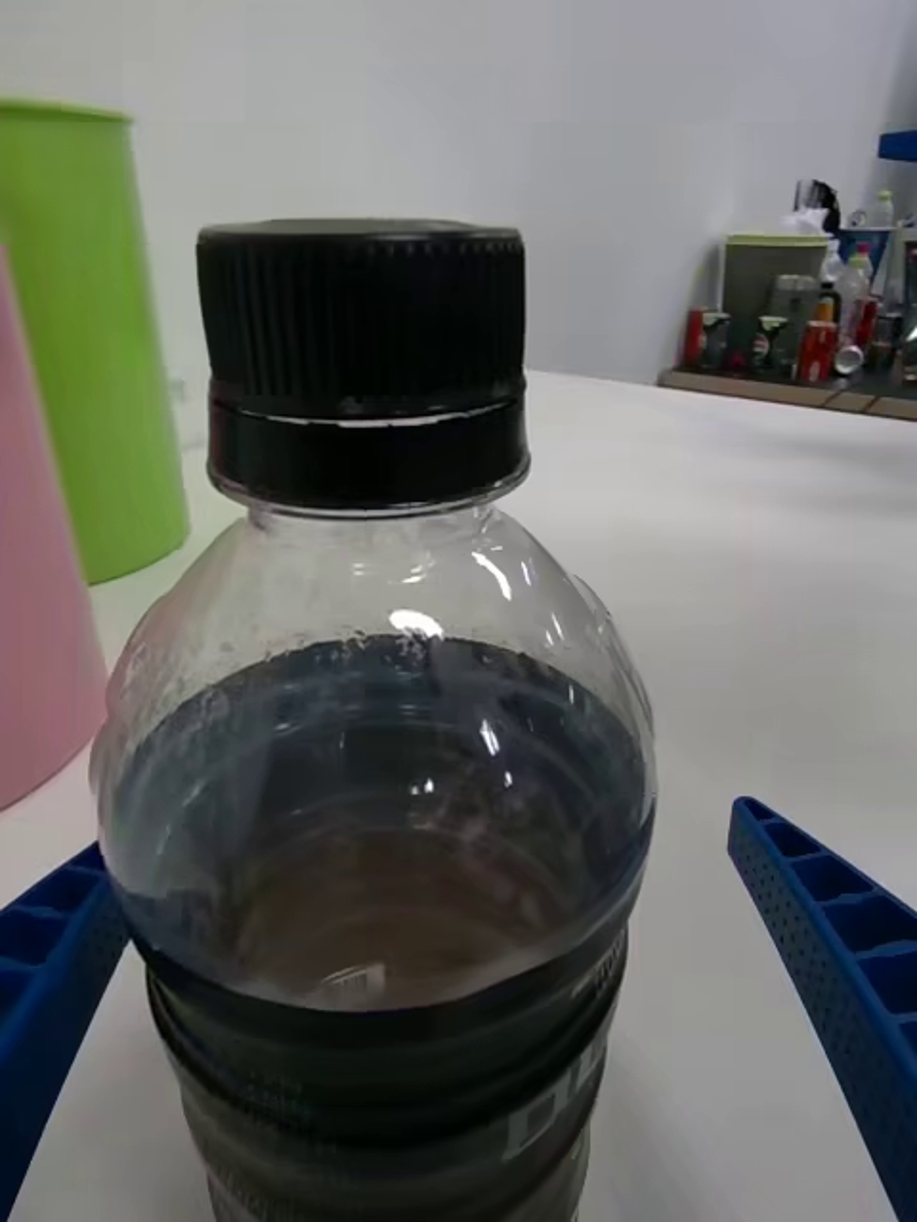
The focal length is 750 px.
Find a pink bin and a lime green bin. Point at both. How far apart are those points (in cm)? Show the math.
Pink bin: at (52, 673), depth ≈ 26.7 cm
Lime green bin: at (71, 226), depth ≈ 34.3 cm
Gap in the image plane ≈ 20.3 cm
Depth gap = 34.3 − 26.7 = 7.6 cm
Distance = √(gap in the image plane² + depth gap²) = √(20.3² + 7.6²) = 21.7 cm
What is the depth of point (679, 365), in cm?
152.7
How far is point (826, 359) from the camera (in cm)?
138.4
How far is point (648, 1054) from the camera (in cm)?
18.3
